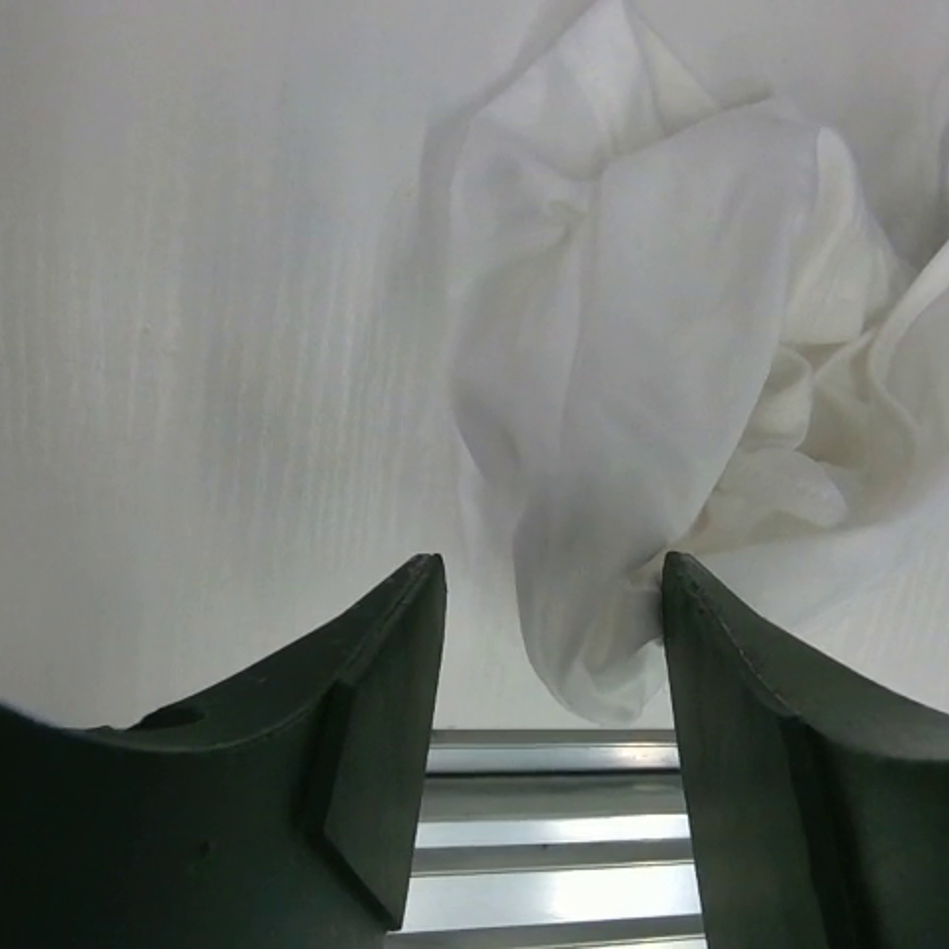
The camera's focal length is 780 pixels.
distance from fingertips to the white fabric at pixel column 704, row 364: 0.055 meters
